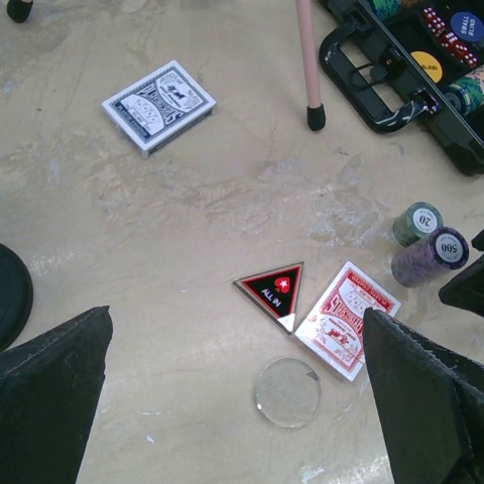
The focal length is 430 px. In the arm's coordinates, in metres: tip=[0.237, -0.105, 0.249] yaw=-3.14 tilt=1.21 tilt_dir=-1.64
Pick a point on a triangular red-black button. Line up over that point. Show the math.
Triangular red-black button: pixel (272, 286)
Spot straight below the gripper: (197, 371)
Error right in the picture ~ 0.065 m
Error up in the picture ~ 0.076 m
Picture right, in the arm's axes = (cos(yaw), sin(yaw)) = (cos(-3.14), sin(-3.14)) = (-1.000, -0.002)
Picture up, in the arm's axes = (-sin(yaw), cos(yaw)) = (0.002, -1.000)
Move = error right * picture right + error up * picture up = 0.065 * (-1.000, -0.002) + 0.076 * (0.002, -1.000) = (-0.065, -0.076) m
Goal = tip + move = (0.237, -0.105) + (-0.065, -0.076) = (0.172, -0.181) m
Distance to move = sqrt((-0.065)**2 + (-0.076)**2) = 0.100 m
Lined up before moving (within 0.02 m)? 0.100 >= 0.02, so no
